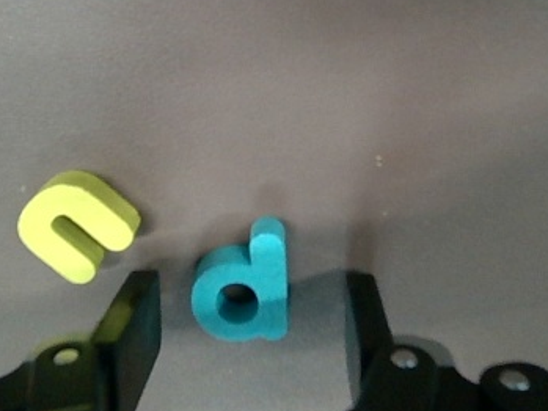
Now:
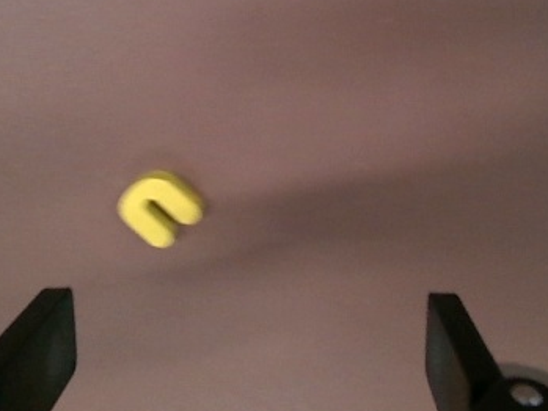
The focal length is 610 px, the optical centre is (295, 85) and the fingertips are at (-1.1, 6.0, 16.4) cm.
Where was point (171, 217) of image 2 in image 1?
[93, 239]
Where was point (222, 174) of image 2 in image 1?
[164, 175]
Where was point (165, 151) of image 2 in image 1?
[81, 142]
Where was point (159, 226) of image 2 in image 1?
[76, 253]
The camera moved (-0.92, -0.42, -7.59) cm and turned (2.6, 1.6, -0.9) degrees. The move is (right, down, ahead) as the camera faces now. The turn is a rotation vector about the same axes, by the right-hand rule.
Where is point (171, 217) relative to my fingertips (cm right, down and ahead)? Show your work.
In image 1: (93, 239)
Lens distortion: small
Without the rotation = (93, 239) rotated by (-2.6, -1.6, 0.9) degrees = (69, 267)
Shift in x = 69 − 171 = -102 px
Pixels from centre = 69 − 295 = -226 px
Depth = (focal length × move right − pixels from centre × move ahead) / shift = (610 × (-0.92) − (-226) × (-7.59)) / (-102) = (-561.2 − 1715.34) / (-102) = -2276.54 / (-102) = 22.3 cm
Right of the camera = (x − centre x) × depth / focal length = (171 − 295) × 22.3 / 610 = -4.5 cm
Down from the camera = (y − centre y) × depth / focal length = (217 − 85) × 22.3 / 610 = 4.8 cm
From the fingertips = (right, down, depth) − fingertips = (-4.5, 4.8, 22.3) − (-1.1, 6.0, 16.4) = (-3.4, -1.2, 5.9) cm
Between the fingers? no
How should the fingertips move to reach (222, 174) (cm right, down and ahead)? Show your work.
In image 1: (164, 175)
Lens distortion: small
Without the rotation = (164, 175) rotated by (-2.6, -1.6, 0.9) degrees = (143, 202)
Shift in x = 143 − 222 = -79 px
Pixels from centre = 143 − 295 = -152 px
Depth = (focal length × move right − pixels from centre × move ahead) / shift = (610 × (-0.92) − (-152) × (-7.59)) / (-79) = (-561.2 − 1153.68) / (-79) = -1714.88 / (-79) = 21.7 cm
Right of the camera = (x − centre x) × depth / focal length = (222 − 295) × 21.7 / 610 = -2.6 cm
Down from the camera = (y − centre y) × depth / focal length = (174 − 85) × 21.7 / 610 = 3.2 cm
From the fingertips = (right, down, depth) − fingertips = (-2.6, 3.2, 21.7) − (-1.1, 6.0, 16.4) = (-1.5, -2.8, 5.3) cm
Between the fingers? no
